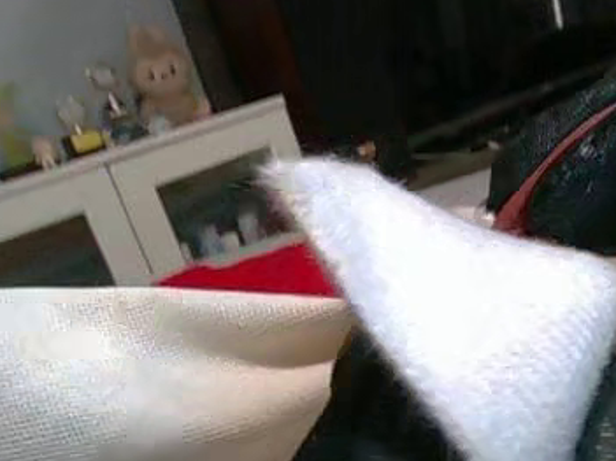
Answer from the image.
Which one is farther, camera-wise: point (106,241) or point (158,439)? point (106,241)
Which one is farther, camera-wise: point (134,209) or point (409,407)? point (134,209)
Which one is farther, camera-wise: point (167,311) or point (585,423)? point (167,311)
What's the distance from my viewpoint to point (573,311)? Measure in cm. 6.1
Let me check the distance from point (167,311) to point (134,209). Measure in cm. 116.4
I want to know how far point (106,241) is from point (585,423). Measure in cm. 120.9
